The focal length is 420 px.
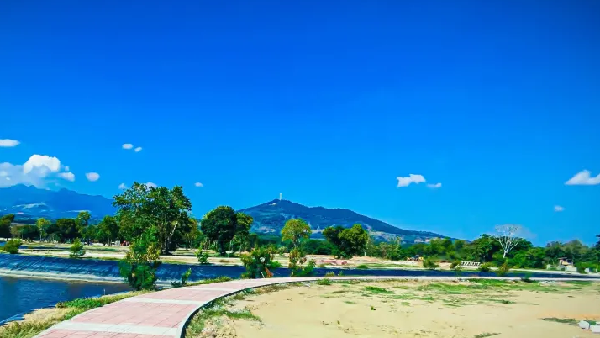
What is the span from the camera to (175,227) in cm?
4485

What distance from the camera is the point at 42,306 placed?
54.0 feet

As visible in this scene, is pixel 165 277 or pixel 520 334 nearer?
pixel 520 334

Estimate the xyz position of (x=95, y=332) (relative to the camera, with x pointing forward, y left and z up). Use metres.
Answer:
(8.41, 4.49, -3.60)

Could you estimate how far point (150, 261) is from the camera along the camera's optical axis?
20254mm

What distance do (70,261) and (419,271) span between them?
33655mm

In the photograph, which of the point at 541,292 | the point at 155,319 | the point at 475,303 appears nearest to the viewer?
the point at 155,319

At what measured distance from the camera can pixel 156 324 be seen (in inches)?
376

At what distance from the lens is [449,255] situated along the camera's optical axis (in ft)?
215

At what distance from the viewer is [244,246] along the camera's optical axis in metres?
53.2

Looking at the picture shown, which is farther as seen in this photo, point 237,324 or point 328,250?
point 328,250

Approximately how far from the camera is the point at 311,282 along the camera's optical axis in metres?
23.1

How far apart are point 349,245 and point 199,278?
32325 millimetres

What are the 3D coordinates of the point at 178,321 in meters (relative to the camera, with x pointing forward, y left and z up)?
(9.93, 3.07, -3.86)

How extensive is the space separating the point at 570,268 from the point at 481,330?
51.0m

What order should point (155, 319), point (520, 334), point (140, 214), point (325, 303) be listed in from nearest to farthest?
1. point (155, 319)
2. point (520, 334)
3. point (325, 303)
4. point (140, 214)

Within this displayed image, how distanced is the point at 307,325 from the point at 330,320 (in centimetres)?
145

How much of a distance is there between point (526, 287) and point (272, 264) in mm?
17066

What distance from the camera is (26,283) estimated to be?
2359cm

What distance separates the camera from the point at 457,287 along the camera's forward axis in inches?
1082

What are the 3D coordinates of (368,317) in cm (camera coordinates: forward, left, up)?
(1458, -229, -522)

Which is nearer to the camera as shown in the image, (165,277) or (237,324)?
(237,324)

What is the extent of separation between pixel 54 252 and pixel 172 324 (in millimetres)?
39905
